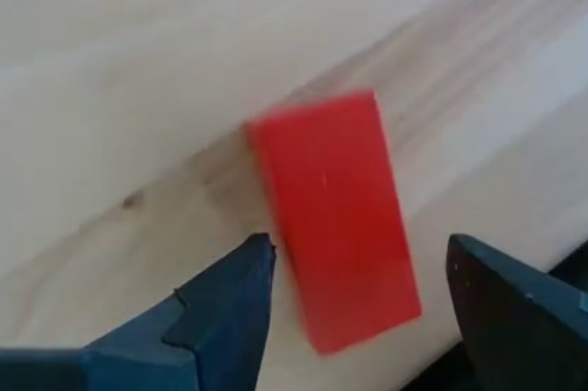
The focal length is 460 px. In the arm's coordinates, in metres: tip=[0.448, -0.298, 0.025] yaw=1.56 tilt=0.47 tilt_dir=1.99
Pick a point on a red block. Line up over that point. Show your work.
Red block: pixel (335, 237)
Spot straight below the gripper: (349, 256)
Gap right in the image ≈ -0.003 m
Gap up in the image ≈ 0.005 m
Image right, in the arm's axes = (cos(yaw), sin(yaw)) = (cos(1.56), sin(1.56)) = (0.011, 1.000)
Image up, in the arm's axes = (-sin(yaw), cos(yaw)) = (-1.000, 0.011)
Move = gap right × image right + gap up × image up = -0.003 × (0.011, 1.000) + 0.005 × (-1.000, 0.011) = (-0.005, -0.003) m
New position = tip + move = (0.448, -0.298) + (-0.005, -0.003) = (0.443, -0.301) m
Length of the move = √((-0.005)² + (-0.003)²) = 0.006 m
Lined up to begin with (within 0.02 m)? 0.006 < 0.02, so yes
